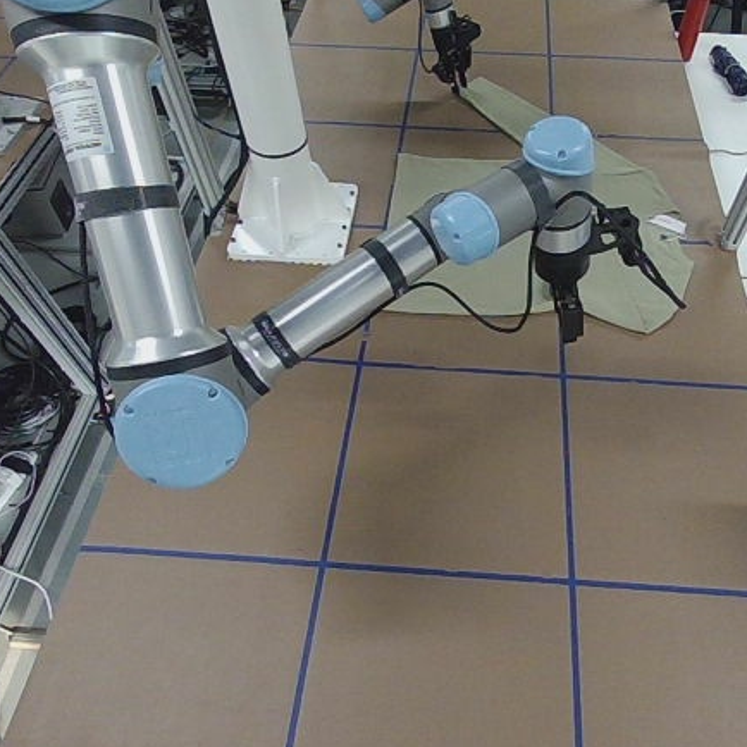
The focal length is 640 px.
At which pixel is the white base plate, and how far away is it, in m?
(290, 212), 1.381 m
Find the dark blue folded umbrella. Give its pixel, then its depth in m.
(737, 74), 1.994 m
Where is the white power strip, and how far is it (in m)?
(4, 482), 1.842 m
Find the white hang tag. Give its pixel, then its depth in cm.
(661, 221), 149.2 cm
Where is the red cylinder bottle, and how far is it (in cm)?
(696, 9), 197.3 cm
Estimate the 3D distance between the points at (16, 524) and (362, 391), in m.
1.268
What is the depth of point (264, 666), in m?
0.933
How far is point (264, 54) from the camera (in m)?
1.103
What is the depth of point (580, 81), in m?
1.855
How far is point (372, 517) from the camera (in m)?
1.066
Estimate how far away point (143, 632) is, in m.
0.958
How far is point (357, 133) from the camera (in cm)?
169.4
